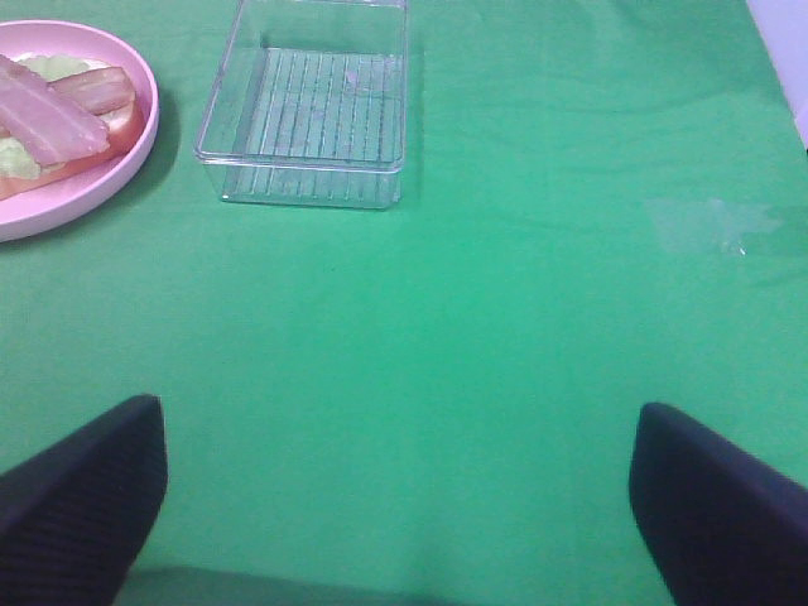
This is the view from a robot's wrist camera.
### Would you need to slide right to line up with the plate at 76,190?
No.

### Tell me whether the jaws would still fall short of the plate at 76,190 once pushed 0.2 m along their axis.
Yes.

